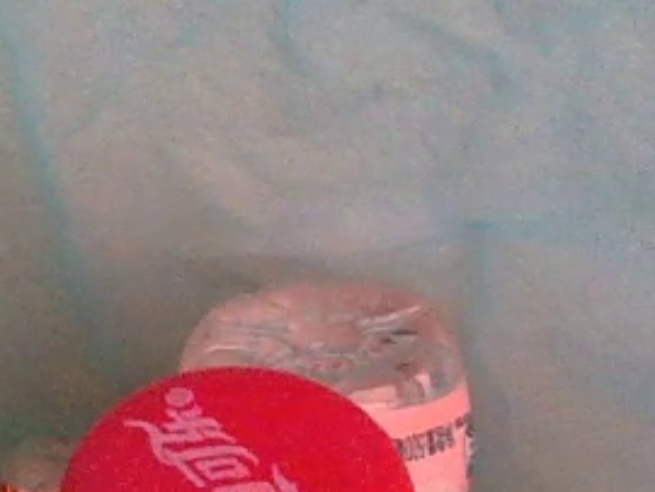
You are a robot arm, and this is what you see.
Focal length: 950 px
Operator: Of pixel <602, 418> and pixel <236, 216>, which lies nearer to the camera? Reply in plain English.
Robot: I'd say pixel <602, 418>.
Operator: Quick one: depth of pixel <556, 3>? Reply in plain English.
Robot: Roughly 15.0 centimetres.
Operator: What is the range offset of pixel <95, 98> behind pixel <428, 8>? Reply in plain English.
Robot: by 3.4 centimetres
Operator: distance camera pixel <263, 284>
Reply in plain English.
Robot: About 22.2 centimetres from the camera.
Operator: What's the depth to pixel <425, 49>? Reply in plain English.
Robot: That's 16.8 centimetres.
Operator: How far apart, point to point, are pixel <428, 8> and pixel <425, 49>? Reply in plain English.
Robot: ~0.8 centimetres
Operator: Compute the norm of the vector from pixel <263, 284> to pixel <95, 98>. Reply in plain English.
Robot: Close to 5.8 centimetres.
